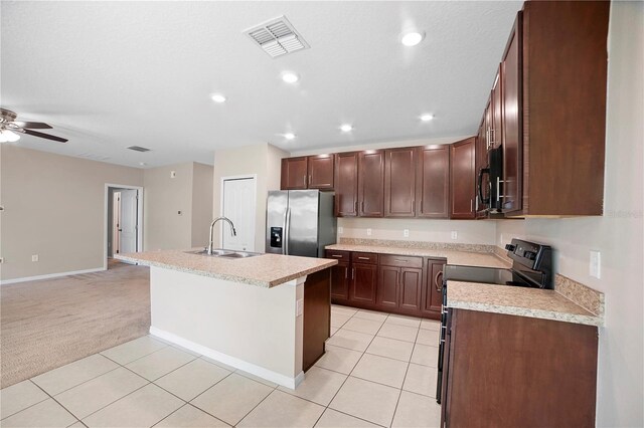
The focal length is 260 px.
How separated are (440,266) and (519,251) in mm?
1330

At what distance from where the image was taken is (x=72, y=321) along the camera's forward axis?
3.22m

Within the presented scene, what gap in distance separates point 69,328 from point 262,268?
286 cm

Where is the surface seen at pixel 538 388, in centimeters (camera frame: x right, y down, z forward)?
(104, 84, 125)

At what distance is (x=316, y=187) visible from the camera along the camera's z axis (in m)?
4.39

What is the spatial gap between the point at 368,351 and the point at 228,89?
295 cm

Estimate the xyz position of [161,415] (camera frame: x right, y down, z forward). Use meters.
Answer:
(-1.06, 1.33, 1.71)

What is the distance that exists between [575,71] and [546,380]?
1446mm

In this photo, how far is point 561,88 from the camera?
118 centimetres

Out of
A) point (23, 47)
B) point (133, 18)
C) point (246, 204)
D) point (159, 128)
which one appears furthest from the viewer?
point (246, 204)

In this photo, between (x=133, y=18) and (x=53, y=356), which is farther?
(x=53, y=356)

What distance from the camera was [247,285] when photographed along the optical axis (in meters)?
2.20

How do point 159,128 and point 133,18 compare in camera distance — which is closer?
point 133,18

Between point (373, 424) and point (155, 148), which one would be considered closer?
point (373, 424)

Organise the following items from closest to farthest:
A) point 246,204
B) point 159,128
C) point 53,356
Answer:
point 53,356 < point 159,128 < point 246,204

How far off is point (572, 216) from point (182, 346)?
3221mm

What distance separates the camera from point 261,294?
2.14 m

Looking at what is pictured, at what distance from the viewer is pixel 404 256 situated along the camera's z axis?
138 inches

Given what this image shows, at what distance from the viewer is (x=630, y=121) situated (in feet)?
3.35

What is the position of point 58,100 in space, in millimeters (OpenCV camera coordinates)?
(-2895, -1245, 2850)

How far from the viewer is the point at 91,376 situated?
83.0 inches

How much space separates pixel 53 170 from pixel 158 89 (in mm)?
4751

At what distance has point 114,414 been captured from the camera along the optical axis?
171 centimetres
